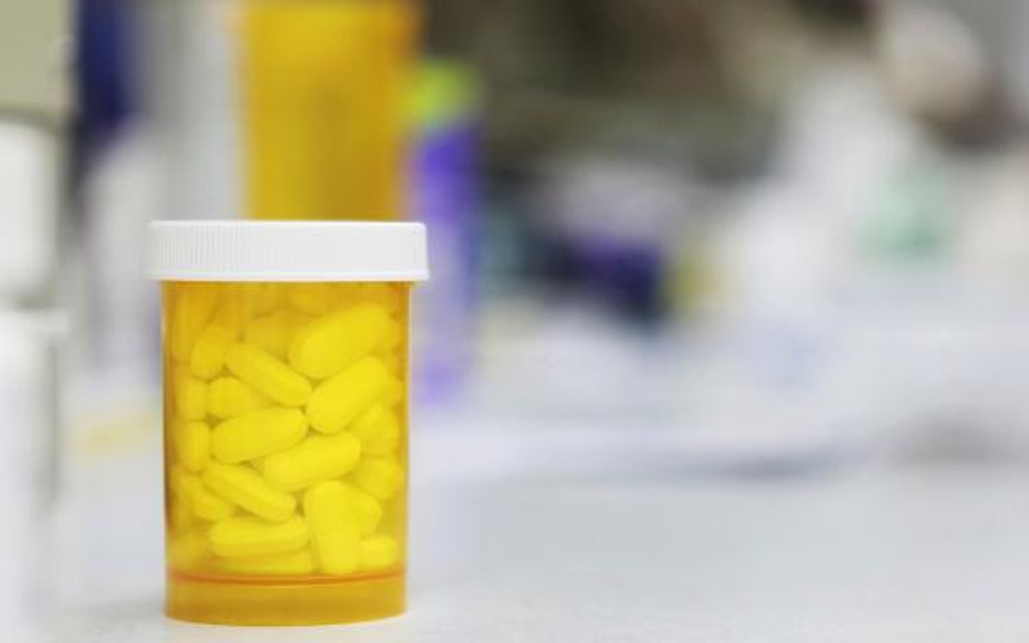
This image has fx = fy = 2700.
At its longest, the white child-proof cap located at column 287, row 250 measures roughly 0.047 m.
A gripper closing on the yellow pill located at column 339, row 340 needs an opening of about 0.009 m.
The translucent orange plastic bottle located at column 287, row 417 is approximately 0.040 m in width.
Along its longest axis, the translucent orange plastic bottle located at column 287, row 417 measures 0.067 m.
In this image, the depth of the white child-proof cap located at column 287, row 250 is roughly 0.448 m.
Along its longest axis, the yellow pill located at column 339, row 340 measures 0.018 m.
